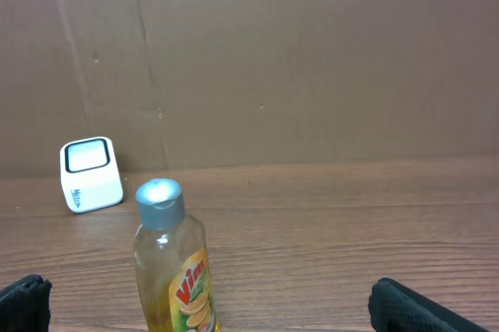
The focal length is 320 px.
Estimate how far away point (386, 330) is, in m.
0.09
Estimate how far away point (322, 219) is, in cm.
44.7
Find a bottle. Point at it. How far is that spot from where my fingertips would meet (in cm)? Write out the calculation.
Where the fingertips would meet: at (217, 293), depth ≈ 9.5 cm
Bottle: at (169, 250), depth ≈ 22.2 cm
Forward = object depth - fingertip depth = 22.2 - 9.5 = 12.7 cm
Right of the fingertips ≈ -3.4 cm
Down from the fingertips ≈ 1.7 cm
Total distance = sqrt(forward^2 + right^2 + down^2) = sqrt(12.7^2 + (-3.4)^2 + 1.7^2) = 13.3 cm
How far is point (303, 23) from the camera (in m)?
0.52
